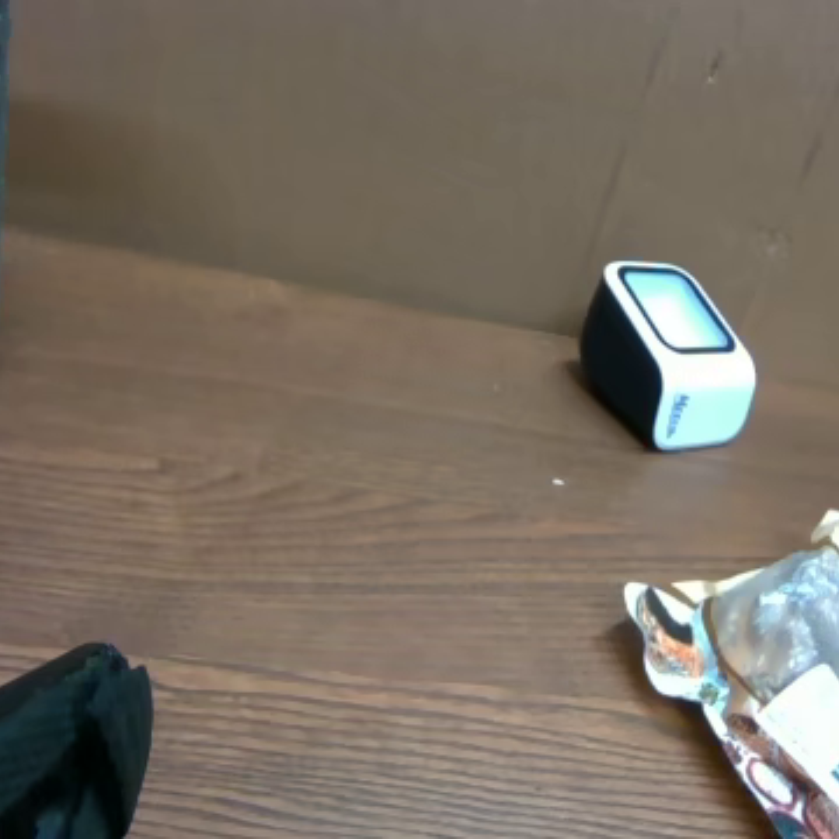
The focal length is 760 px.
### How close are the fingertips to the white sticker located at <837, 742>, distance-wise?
~0.247 meters

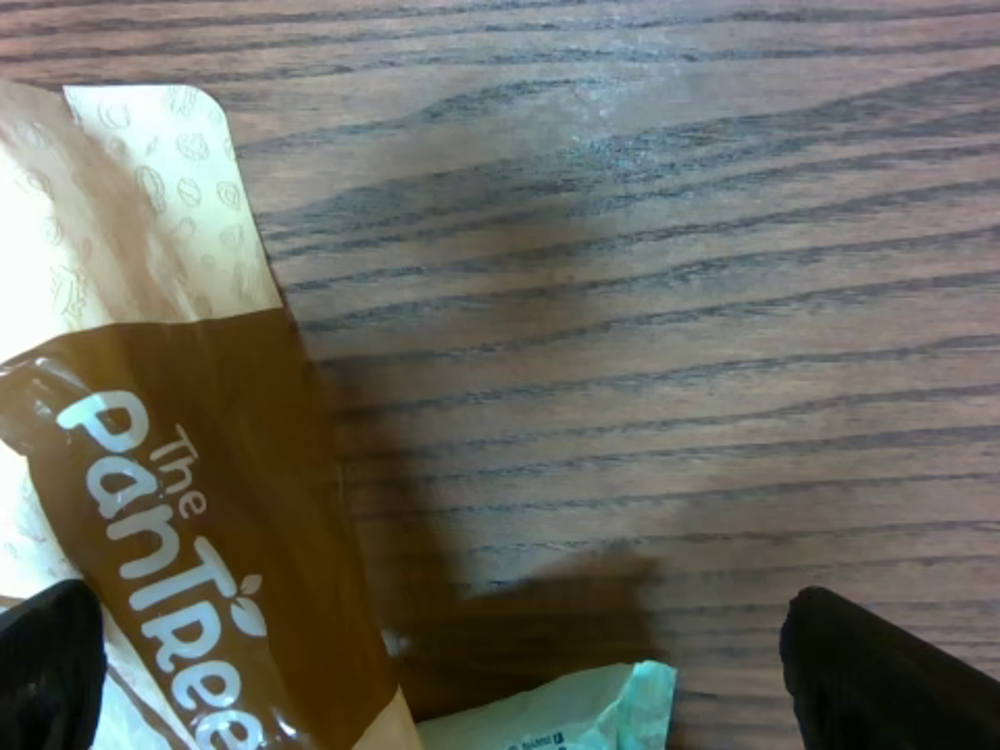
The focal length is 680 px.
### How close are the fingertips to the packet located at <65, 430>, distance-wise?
~0.060 meters

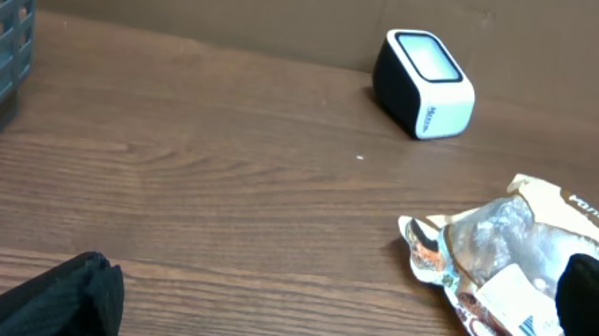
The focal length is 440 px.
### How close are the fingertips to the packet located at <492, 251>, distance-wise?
~0.269 meters

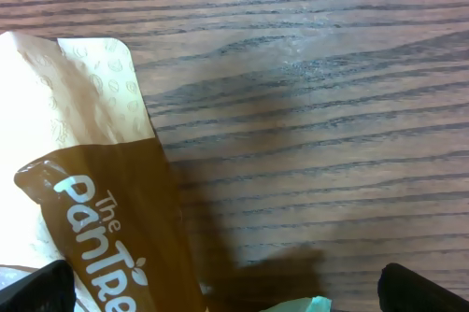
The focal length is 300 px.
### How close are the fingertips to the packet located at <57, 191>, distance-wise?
~0.059 meters

